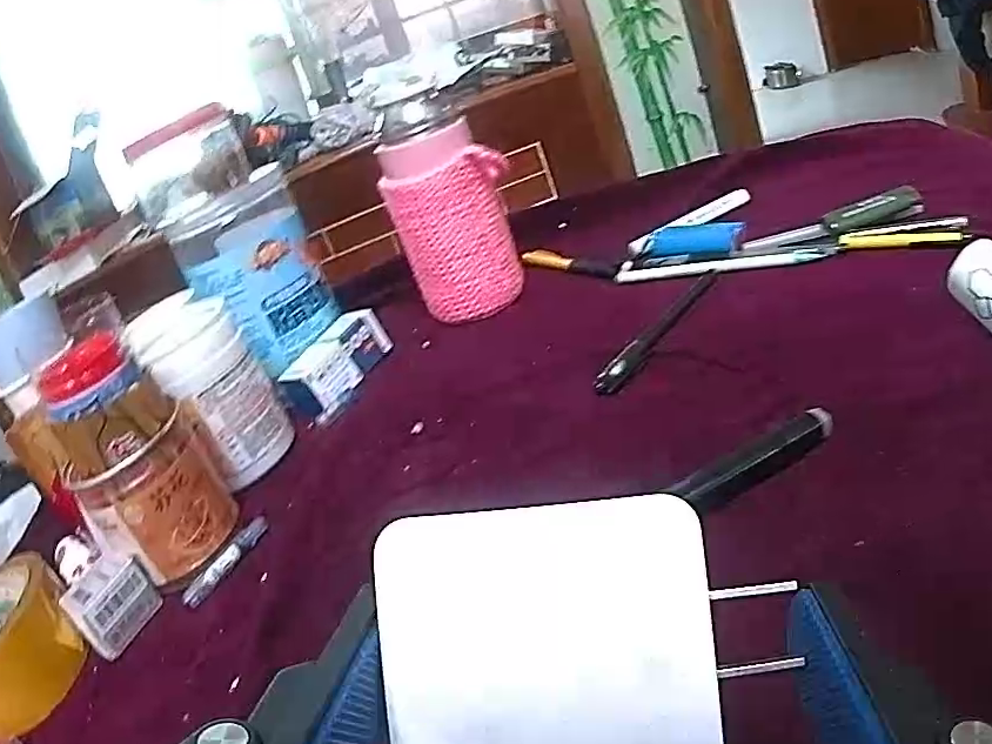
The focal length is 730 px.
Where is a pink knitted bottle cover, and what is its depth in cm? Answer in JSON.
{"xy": [453, 239], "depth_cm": 49.1}
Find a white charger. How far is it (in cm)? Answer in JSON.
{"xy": [549, 650], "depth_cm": 9.6}
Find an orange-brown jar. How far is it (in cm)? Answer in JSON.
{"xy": [147, 462], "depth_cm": 32.1}
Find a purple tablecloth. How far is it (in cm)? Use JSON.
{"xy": [929, 456], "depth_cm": 28.0}
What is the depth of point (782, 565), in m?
0.258
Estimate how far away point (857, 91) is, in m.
3.837
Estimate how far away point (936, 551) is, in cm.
23.9
